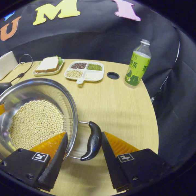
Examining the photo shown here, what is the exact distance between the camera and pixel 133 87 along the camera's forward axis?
0.320 m

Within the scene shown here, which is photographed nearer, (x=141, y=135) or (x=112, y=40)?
(x=141, y=135)

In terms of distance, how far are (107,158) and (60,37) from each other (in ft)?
2.244

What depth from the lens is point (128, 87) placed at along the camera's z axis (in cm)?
32.5

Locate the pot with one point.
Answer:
(45, 90)

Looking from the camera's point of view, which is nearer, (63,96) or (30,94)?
(63,96)

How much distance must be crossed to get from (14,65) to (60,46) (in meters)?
0.397

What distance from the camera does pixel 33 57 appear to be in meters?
0.495

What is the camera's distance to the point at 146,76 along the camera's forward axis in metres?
0.611

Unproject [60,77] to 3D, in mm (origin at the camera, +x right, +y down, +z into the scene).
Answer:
(-157, -99, 335)

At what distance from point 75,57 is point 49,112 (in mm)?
503

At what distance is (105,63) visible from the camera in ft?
1.463

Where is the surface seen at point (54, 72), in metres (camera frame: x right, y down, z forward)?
(-0.188, -0.129, 0.334)

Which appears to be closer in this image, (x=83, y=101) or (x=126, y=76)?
(x=83, y=101)

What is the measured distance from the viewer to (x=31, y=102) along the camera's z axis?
8.49 inches

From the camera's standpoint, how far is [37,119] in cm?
19.3

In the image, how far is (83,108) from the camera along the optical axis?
24.7cm

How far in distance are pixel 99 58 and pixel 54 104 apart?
1.619 ft
